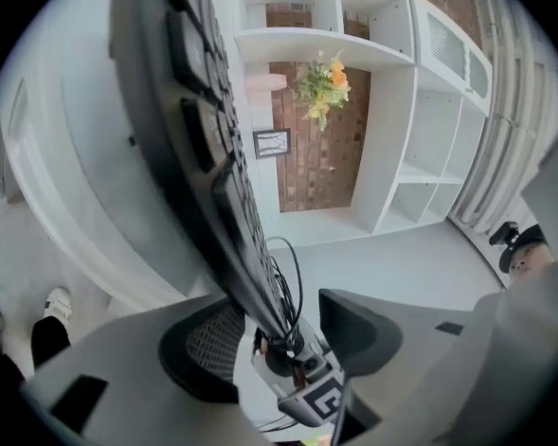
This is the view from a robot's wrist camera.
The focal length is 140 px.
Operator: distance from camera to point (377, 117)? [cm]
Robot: 41.2 centimeters from the camera.
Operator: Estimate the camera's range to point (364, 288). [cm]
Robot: Looks like 69.3 centimeters.
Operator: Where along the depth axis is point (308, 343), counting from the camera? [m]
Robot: Roughly 0.187 meters from the viewpoint.
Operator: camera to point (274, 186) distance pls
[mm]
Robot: Roughly 651 millimeters from the viewpoint.
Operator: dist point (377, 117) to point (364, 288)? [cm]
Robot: The distance is about 84.2 centimeters.
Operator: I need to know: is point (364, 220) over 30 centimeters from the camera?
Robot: Yes.
